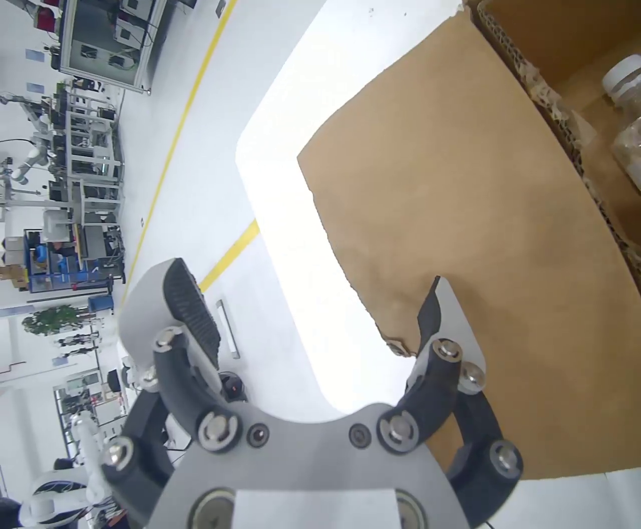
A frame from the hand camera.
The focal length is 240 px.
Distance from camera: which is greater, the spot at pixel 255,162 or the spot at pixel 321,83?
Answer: The spot at pixel 255,162
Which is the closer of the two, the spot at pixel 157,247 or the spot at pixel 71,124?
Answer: The spot at pixel 157,247
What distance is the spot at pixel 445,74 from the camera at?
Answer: 12.2 cm
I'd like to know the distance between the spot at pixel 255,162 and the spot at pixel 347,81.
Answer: 23.6 cm
